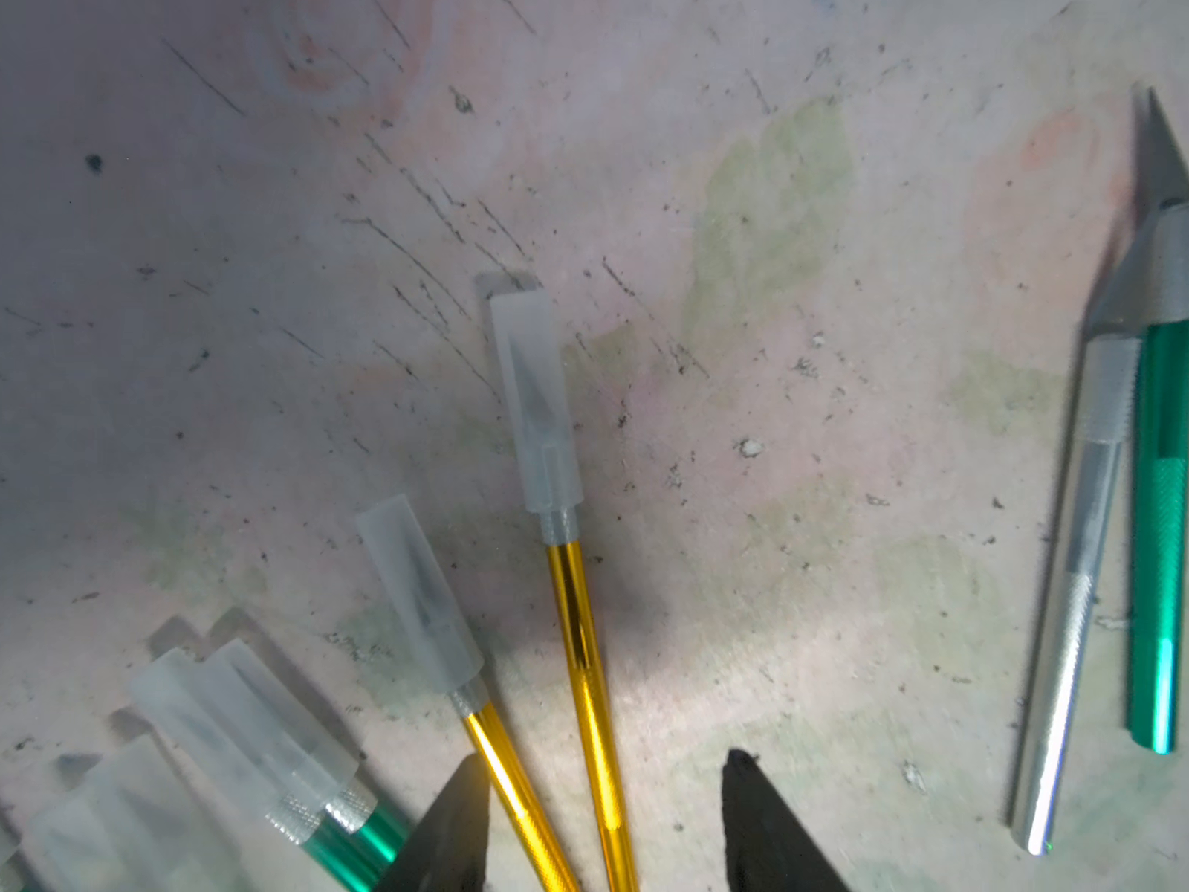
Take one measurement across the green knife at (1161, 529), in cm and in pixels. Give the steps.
True span ≈ 12.5 cm
Endpoints: (1156, 751), (1171, 134)
Span in the image = √((1171 − 1156)² + (751 − 134)²) = 617 px
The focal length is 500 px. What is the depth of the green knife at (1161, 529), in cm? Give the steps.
Depth = focal length × true span / span in the image = 500 × 12.5 / 617 = 10.1 cm
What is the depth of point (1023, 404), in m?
0.107
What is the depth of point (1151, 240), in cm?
9.7
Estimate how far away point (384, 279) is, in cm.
10.0
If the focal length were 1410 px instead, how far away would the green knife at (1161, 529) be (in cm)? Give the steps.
Depth = focal length × true span / span in the image = 1410 × 12.5 / 617 = 28.6 cm
